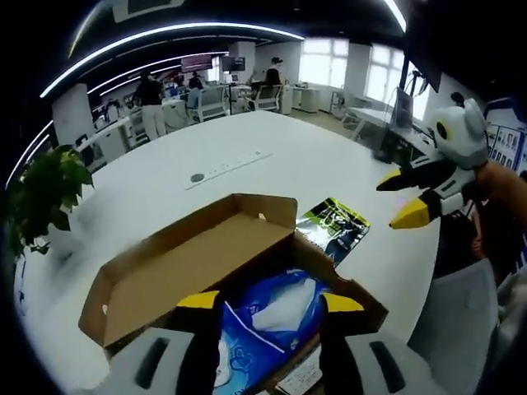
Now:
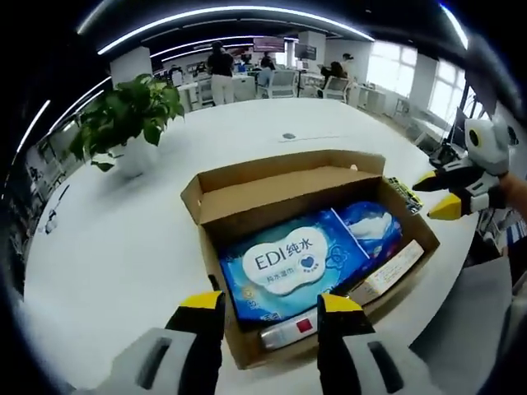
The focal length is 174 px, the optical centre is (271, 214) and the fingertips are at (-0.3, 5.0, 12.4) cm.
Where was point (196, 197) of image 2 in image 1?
[100, 302]
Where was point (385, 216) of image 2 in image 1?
[306, 286]
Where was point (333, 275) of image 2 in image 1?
[241, 378]
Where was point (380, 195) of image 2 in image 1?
[298, 255]
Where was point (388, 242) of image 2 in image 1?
[308, 328]
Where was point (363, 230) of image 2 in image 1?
[273, 319]
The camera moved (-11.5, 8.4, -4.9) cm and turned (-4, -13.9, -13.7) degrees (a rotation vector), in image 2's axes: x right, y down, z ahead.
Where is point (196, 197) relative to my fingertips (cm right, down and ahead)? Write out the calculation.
In image 1: (100, 302)
Lens distortion: too large to triangulate
Depth by eye ≈ 23.3 cm
Right of the camera ≈ -10.9 cm
Down from the camera ≈ -2.4 cm
From the fingertips = (right, down, depth) - fingertips = (-10.9, -2.4, 23.3) - (-0.3, 5.0, 12.4) = (-10.6, -7.4, 10.9) cm
If I closed now, would that point be between the fingertips? no
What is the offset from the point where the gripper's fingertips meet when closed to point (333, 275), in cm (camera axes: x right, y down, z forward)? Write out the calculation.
In image 1: (241, 378)
Lens distortion: too large to triangulate
Depth by eye ≈ 19.1 cm
Right of the camera ≈ 7.5 cm
Down from the camera ≈ 7.4 cm
From the fingertips = (right, down, depth) - fingertips = (7.5, 7.4, 19.1) - (-0.3, 5.0, 12.4) = (7.8, 2.4, 6.7) cm
If I closed now, would that point be between the fingertips? no
